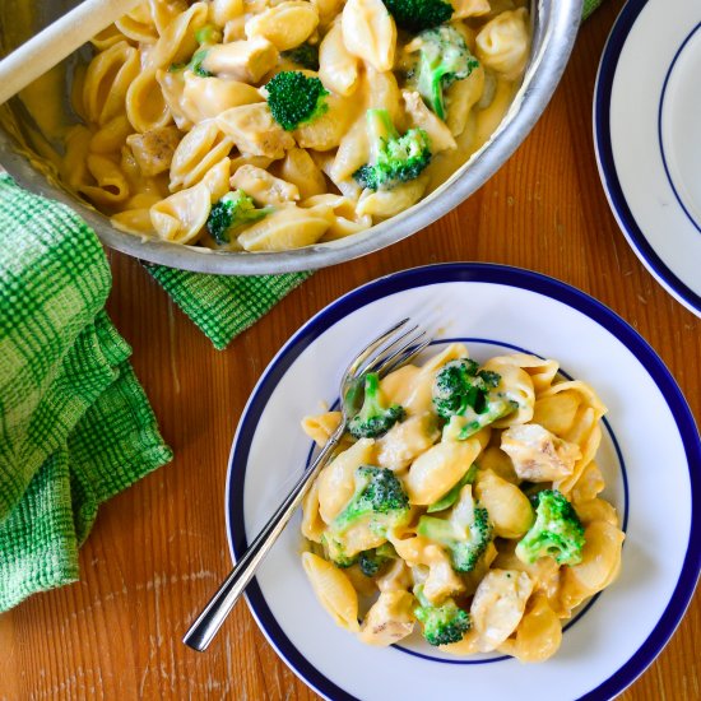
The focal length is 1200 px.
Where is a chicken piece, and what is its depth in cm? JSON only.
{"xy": [539, 453], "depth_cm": 55.2}
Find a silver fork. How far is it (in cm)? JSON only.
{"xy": [351, 403], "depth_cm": 58.5}
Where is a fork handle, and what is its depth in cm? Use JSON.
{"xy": [254, 557], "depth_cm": 56.6}
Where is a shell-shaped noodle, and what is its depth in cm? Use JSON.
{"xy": [287, 230], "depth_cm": 53.8}
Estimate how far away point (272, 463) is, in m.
0.585
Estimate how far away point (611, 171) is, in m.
0.581
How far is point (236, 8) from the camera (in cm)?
56.0
